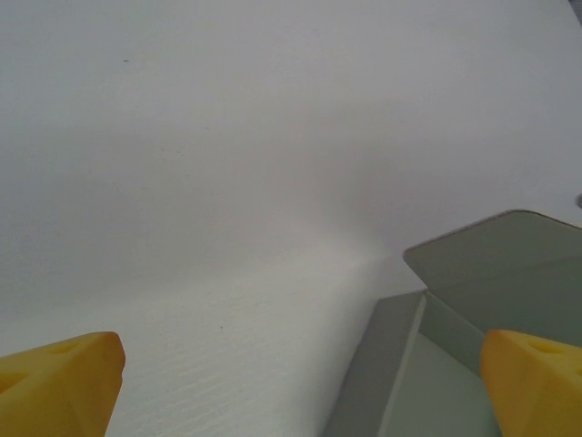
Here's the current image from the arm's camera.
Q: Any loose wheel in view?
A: Nope.
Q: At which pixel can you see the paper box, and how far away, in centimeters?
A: (473, 299), 20.3 centimetres
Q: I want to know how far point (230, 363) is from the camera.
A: 20.1 centimetres.
